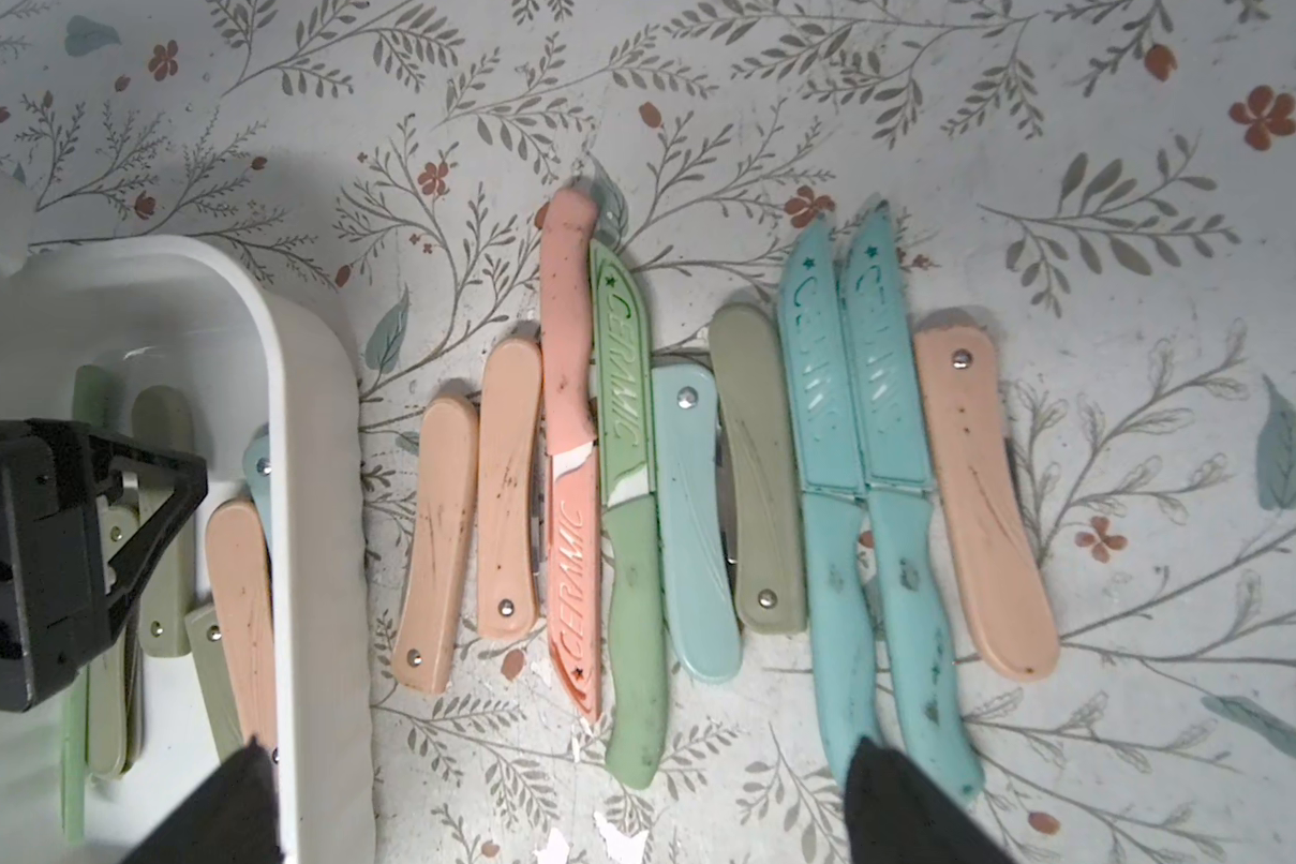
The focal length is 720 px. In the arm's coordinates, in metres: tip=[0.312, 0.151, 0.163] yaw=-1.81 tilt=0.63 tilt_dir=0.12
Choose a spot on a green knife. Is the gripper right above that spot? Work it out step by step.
Green knife: at (616, 299)
Going straight down, the gripper lands at: (691, 604)
Offset right in the picture ≈ -0.025 m
Offset up in the picture ≈ 0.096 m
Picture right, in the arm's axes = (cos(yaw), sin(yaw)) = (cos(-1.81), sin(-1.81)) = (-0.237, -0.972)
Picture up, in the arm's axes = (-sin(yaw), cos(yaw)) = (0.972, -0.237)
Move = offset right × picture right + offset up × picture up = -0.025 × (-0.237, -0.972) + 0.096 × (0.972, -0.237) = (0.099, 0.002) m
Target = tip + move = (0.312, 0.151) + (0.099, 0.002) = (0.411, 0.153) m
Distance to move = √(0.099² + 0.002²) = 0.099 m
Lined up (within 0.02 m)? 0.099 ≥ 0.02, so no
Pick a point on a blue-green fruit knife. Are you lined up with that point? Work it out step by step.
Blue-green fruit knife: at (874, 295)
Going straight down, the gripper lands at: (691, 604)
Offset right in the picture ≈ 0.059 m
Offset up in the picture ≈ 0.093 m
Picture right, in the arm's axes = (cos(yaw), sin(yaw)) = (cos(-1.81), sin(-1.81)) = (-0.237, -0.972)
Picture up, in the arm's axes = (-sin(yaw), cos(yaw)) = (0.972, -0.237)
Move = offset right × picture right + offset up × picture up = 0.059 × (-0.237, -0.972) + 0.093 × (0.972, -0.237) = (0.076, -0.079) m
Target = tip + move = (0.312, 0.151) + (0.076, -0.079) = (0.388, 0.072) m
Distance to move = √(0.076² + (-0.079)²) = 0.110 m
Lined up (within 0.02 m)? 0.110 ≥ 0.02, so no
